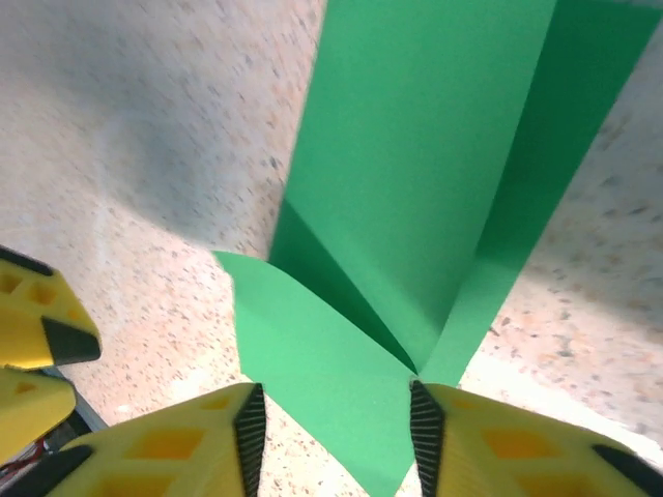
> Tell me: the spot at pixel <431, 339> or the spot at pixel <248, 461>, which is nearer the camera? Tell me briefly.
The closer one is the spot at pixel <248, 461>.
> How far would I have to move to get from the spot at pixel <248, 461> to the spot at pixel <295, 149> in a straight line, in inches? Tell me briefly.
The distance is about 4.8 in.
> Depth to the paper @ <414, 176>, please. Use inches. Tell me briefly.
Depth: 5.4 in.
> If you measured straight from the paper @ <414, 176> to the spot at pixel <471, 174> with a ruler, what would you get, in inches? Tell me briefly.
Just about 0.8 in.
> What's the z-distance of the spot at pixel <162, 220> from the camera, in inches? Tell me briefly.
I'd estimate 9.3 in.
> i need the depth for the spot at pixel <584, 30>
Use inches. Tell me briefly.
It's 4.0 in away.
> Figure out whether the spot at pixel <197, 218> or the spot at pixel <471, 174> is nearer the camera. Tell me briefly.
The spot at pixel <471, 174>, I think.
